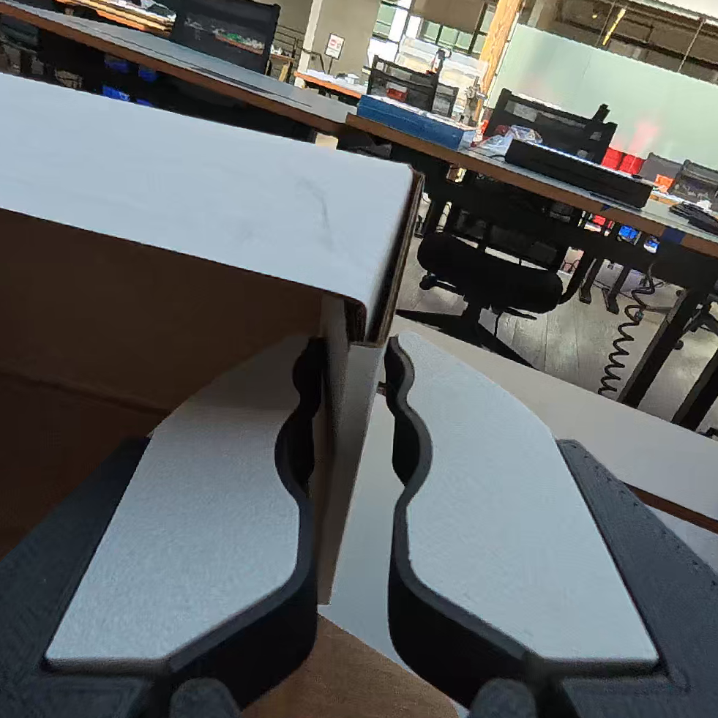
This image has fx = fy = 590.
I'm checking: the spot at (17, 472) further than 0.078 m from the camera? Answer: yes
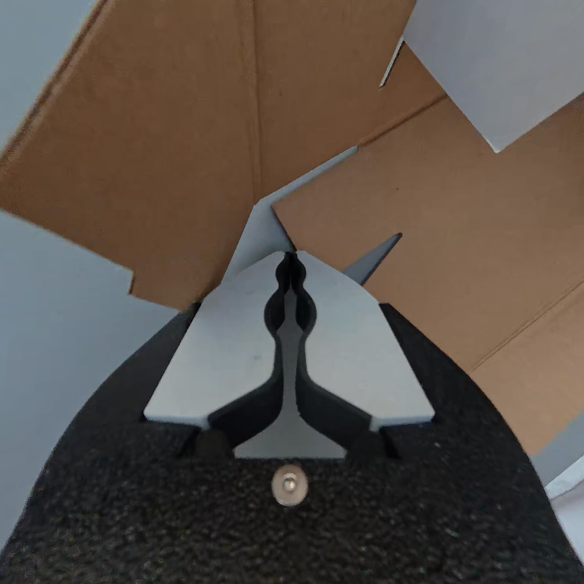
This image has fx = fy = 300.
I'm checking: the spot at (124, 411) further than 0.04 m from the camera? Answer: yes
